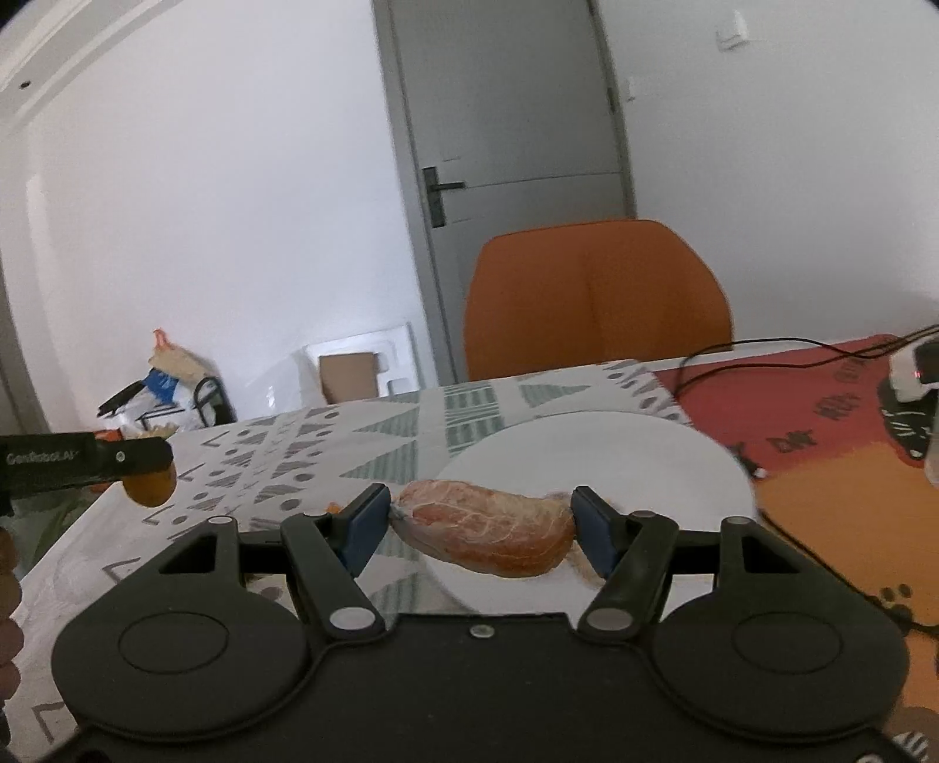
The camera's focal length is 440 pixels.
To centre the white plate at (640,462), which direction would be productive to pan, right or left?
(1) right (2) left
(1)
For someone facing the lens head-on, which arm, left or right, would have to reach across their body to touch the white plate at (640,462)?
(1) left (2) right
(2)
